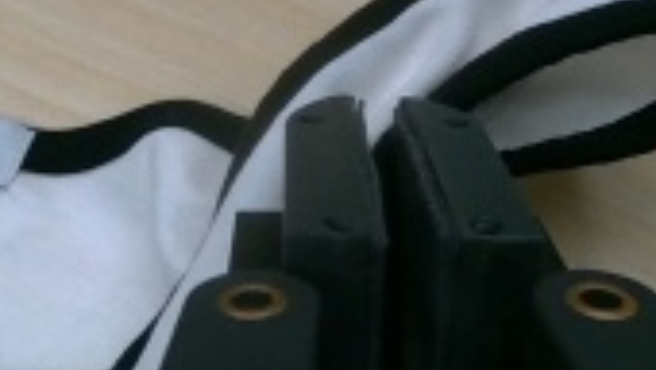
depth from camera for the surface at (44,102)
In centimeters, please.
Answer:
17.3cm
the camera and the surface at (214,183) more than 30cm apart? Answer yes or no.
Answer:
no
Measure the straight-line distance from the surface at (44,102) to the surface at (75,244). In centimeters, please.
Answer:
3.4cm
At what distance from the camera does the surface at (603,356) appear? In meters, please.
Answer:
0.063m
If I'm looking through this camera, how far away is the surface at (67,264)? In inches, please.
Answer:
6.2in
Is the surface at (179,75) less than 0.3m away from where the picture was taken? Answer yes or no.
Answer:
yes
